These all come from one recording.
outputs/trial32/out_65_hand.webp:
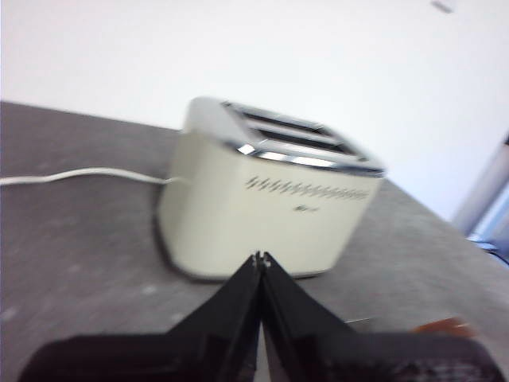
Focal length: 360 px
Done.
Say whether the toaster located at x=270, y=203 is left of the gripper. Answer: No.
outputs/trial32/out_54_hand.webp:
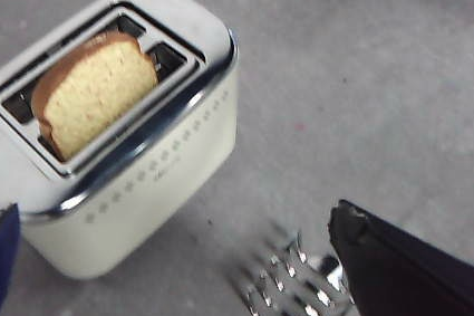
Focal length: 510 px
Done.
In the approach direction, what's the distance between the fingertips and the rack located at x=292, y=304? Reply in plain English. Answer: In the pointing direction, the distance still to close between the jaws and the rack located at x=292, y=304 is 284 mm.
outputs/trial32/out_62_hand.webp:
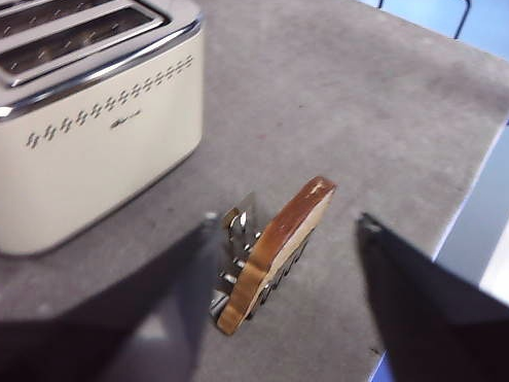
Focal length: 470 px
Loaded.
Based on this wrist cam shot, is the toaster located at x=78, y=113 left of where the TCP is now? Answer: Yes.
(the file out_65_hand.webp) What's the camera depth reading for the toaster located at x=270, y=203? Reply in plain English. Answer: The toaster located at x=270, y=203 has a depth from the camera of 378 mm.
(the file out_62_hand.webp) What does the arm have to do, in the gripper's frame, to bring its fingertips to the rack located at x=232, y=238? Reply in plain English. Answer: Expressed in the hand's own frame, the displacement to the rack located at x=232, y=238 is 59 mm to the left, 196 mm down and 298 mm forward.
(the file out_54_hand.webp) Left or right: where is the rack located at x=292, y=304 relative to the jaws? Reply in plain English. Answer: The lateral correction needed for the rack located at x=292, y=304 is to the right.
